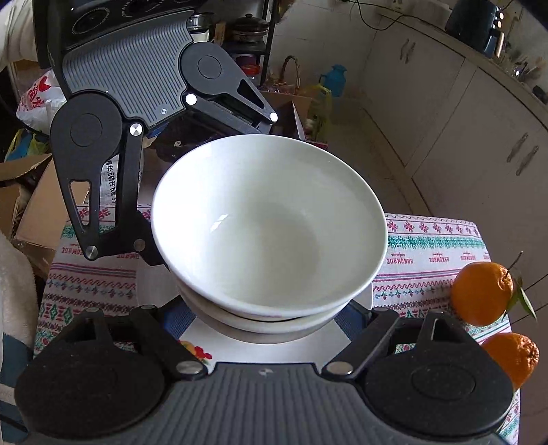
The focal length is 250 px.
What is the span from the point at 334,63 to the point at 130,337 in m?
1.756

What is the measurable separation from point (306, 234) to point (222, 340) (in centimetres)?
10.0

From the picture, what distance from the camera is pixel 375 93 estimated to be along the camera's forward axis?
51.19 inches

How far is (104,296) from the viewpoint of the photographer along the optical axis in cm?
19.5

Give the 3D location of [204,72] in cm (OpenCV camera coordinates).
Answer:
(-3.8, -10.1, 13.2)

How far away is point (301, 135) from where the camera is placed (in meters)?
0.785

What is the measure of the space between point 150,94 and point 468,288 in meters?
0.332

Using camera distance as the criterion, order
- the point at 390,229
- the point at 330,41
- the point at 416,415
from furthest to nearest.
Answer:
the point at 330,41, the point at 390,229, the point at 416,415

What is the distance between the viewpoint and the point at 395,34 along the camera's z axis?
3.148 ft

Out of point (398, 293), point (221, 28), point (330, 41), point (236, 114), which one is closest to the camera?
point (236, 114)

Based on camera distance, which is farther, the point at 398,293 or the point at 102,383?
the point at 398,293

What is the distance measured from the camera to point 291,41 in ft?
3.942

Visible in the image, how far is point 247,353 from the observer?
168mm

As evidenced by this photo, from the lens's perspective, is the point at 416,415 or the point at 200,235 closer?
the point at 416,415

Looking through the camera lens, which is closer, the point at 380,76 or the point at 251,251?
the point at 251,251

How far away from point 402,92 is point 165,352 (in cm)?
148.6

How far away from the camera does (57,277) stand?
19.1cm

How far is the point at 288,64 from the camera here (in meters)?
1.276

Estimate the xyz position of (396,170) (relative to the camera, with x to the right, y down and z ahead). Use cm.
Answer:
(70.1, -34.7, 121.3)

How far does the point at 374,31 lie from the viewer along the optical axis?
1.102 m

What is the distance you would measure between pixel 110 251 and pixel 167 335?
0.237 feet

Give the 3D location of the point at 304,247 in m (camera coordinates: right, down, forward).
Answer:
(0.021, 0.007, 0.139)

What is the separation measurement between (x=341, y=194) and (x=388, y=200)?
3.823 feet
